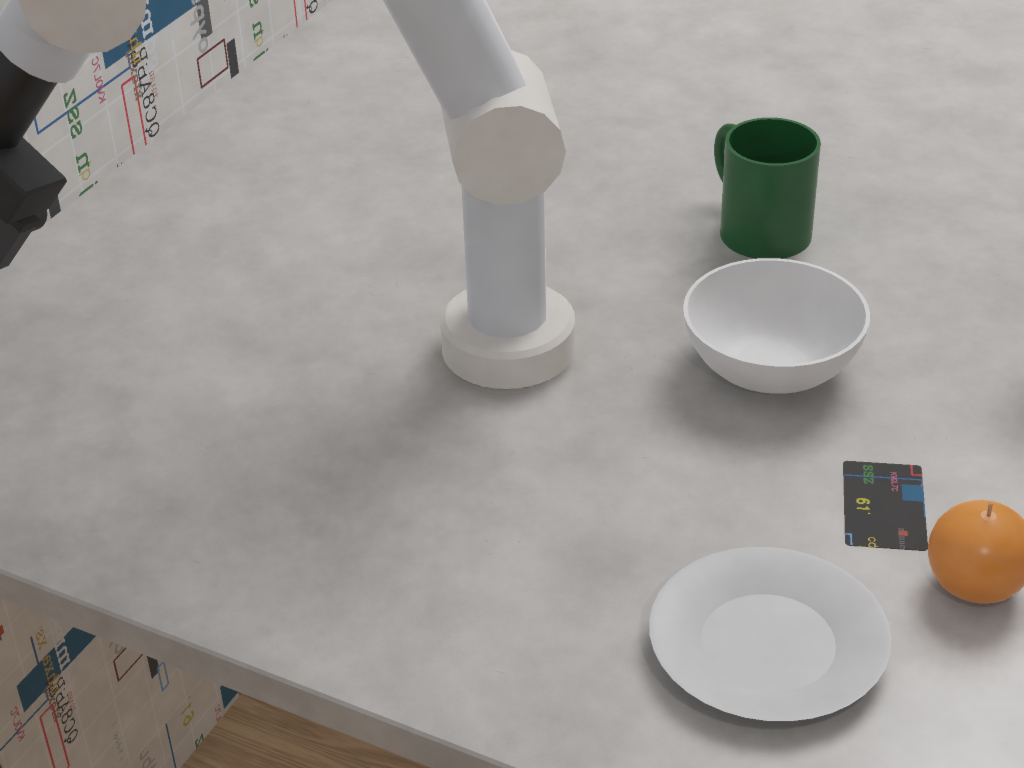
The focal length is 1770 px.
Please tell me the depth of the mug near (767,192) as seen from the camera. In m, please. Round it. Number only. 1.4
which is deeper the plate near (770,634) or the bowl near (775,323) bowl
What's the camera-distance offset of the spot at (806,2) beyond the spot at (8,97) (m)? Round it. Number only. 0.7
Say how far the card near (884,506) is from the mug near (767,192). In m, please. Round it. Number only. 0.3
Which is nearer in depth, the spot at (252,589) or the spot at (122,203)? spot at (252,589)
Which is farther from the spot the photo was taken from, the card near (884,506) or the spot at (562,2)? spot at (562,2)
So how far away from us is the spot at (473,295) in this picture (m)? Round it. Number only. 1.3
